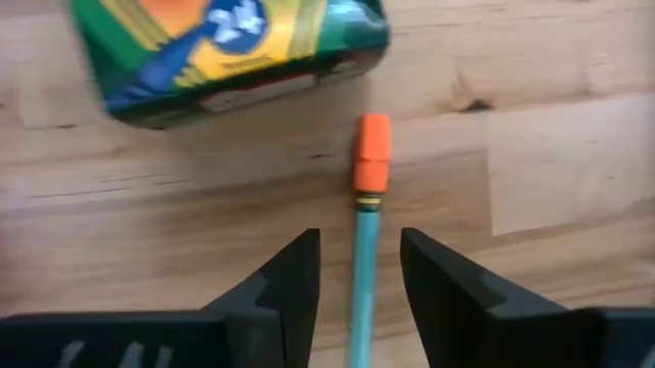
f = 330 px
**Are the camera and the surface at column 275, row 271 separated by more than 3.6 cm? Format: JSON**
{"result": true}

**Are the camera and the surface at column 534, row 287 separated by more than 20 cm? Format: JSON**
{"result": false}

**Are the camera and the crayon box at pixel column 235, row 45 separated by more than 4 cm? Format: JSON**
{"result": true}

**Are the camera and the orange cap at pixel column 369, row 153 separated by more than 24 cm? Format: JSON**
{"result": false}

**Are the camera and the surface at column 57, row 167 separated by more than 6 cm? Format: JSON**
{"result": true}

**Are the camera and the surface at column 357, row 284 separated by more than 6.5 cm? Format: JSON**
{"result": true}

